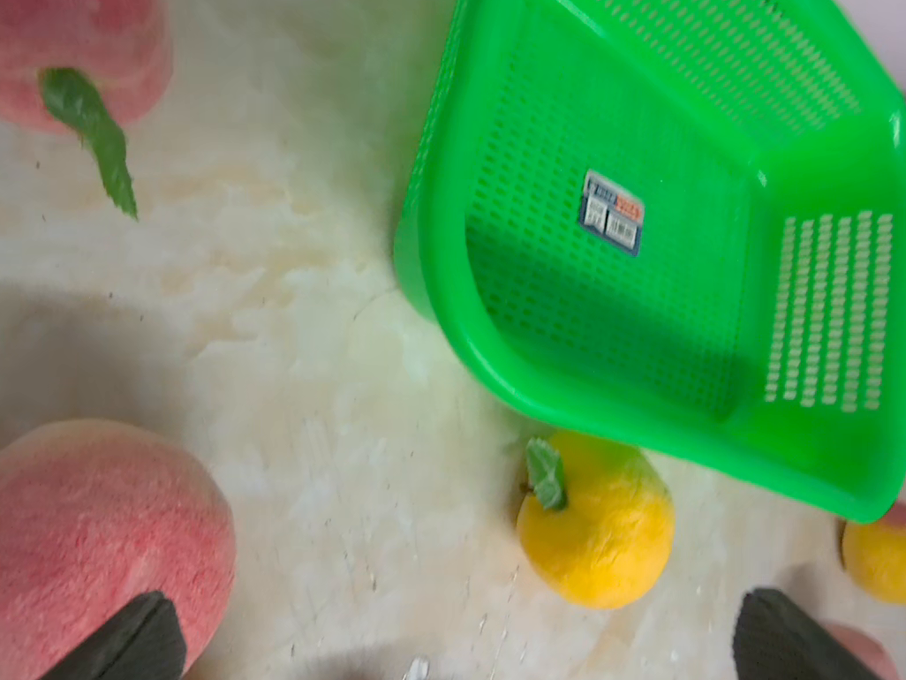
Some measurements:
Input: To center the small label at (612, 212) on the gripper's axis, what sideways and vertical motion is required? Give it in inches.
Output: right: 3.9 / down: 1.3
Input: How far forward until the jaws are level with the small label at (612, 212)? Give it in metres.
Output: 0.280
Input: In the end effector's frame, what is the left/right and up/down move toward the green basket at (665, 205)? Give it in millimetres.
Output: right: 143 / down: 38
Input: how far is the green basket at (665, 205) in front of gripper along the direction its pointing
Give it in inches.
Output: 12.2
